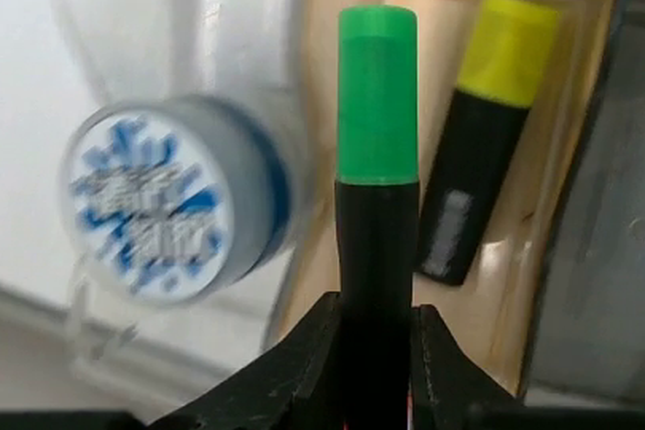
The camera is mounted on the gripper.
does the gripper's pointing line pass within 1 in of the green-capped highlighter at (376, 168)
no

